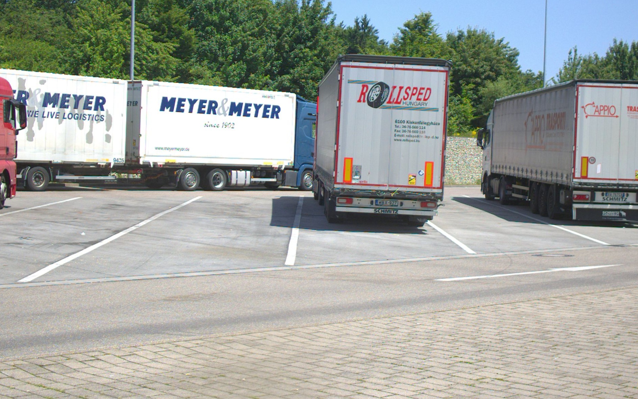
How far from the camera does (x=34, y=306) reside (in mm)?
12711

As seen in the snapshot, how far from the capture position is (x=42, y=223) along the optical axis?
25.2 meters

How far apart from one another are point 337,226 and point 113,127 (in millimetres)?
15835

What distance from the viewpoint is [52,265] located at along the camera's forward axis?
17.6 m

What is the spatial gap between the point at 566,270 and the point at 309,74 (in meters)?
41.2

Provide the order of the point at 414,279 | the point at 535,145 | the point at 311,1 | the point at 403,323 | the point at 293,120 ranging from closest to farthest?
1. the point at 403,323
2. the point at 414,279
3. the point at 535,145
4. the point at 293,120
5. the point at 311,1

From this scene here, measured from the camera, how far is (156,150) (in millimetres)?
43026

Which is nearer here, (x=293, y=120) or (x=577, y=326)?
(x=577, y=326)

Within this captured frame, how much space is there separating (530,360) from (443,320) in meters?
1.98

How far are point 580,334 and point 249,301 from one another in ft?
14.6

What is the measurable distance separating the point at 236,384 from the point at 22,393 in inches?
53.1

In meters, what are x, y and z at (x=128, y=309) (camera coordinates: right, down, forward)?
(-2.08, 1.19, 12.73)

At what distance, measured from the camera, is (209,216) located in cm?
2959

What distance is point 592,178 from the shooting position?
31.9 meters

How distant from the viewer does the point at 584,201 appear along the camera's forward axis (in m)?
33.0

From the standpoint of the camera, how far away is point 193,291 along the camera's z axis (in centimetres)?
1469

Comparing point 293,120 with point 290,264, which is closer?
point 290,264

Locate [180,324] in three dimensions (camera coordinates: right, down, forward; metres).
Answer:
(-1.32, 1.19, 11.15)

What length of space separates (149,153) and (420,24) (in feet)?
103

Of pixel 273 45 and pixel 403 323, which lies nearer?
pixel 403 323

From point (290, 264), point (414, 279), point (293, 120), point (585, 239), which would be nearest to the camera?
point (414, 279)

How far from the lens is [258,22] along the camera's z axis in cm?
5865

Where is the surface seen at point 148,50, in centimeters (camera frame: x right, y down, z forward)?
(-759, -656, 5190)
